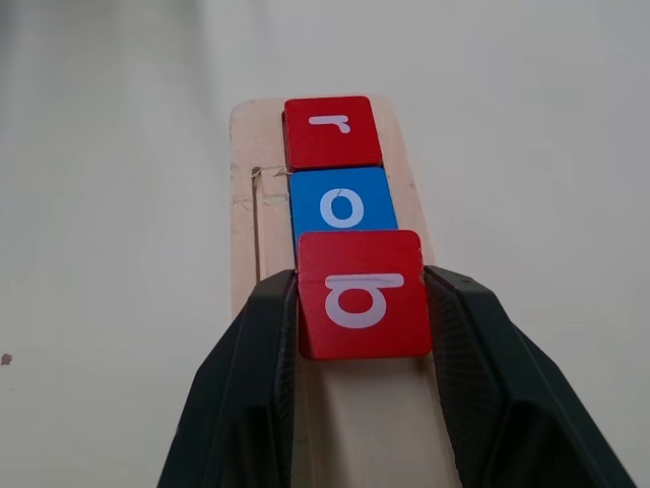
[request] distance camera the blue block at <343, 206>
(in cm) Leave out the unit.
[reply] 12.5
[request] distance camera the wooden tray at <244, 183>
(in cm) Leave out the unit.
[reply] 13.3
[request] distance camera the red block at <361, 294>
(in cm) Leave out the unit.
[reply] 9.7
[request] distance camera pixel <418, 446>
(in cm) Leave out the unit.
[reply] 9.9
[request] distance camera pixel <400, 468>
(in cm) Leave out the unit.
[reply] 9.6
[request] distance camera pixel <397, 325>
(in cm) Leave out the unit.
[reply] 9.5
